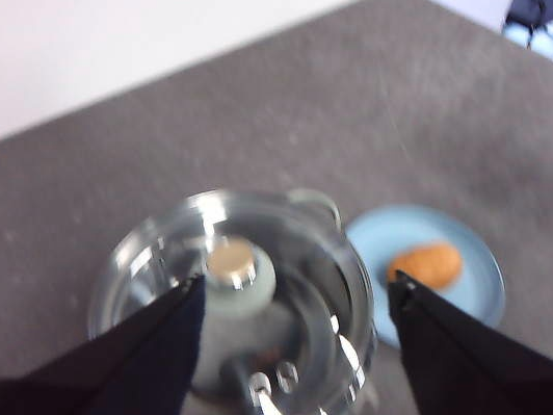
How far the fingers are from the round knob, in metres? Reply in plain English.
0.249 metres in a straight line.
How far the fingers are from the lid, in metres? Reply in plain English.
0.305 metres in a straight line.
